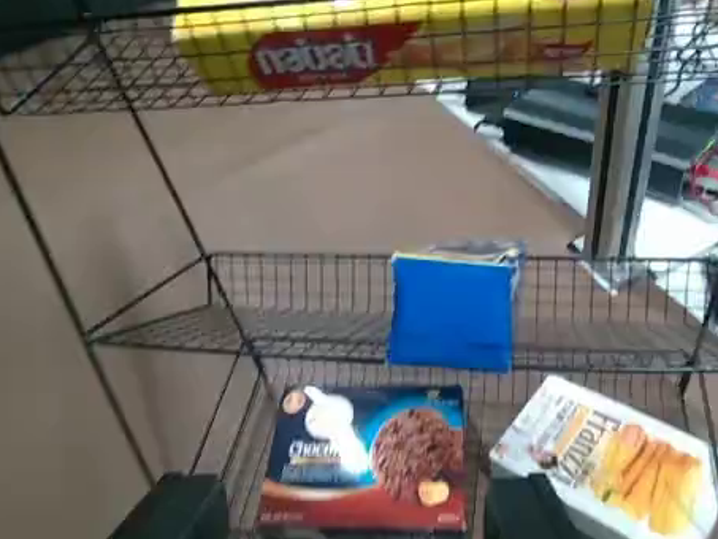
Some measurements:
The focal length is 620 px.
How far does the camera sit from the spot at pixel (604, 263) (centimetres)? A rough figure will do. Just the number. 64
Any idea how far the spot at pixel (19, 78) is from the spot at pixel (534, 340) (centimetres)? A rough figure will do. Just the number. 120
Distance of the spot at pixel (0, 298) from camera < 50 centimeters? (yes/no) no
Tell me the distance from the camera to the spot at pixel (534, 340). Use centimetres. A rough figure will do. Just the number. 59
Find the distance between the spot at pixel (496, 378) and the camera. Use centimetres. A rough figure will do. Just the number. 57
Report the depth value at the spot at pixel (230, 295). Use centimetres. A rough figure will do. Just the number. 72
Which is farther out, the spot at pixel (19, 78) or the spot at pixel (436, 167)? spot at pixel (19, 78)
How far is it from the spot at pixel (0, 298) over to the spot at pixel (604, 263) (centimetres)? A rough figure will do. Just the number. 73
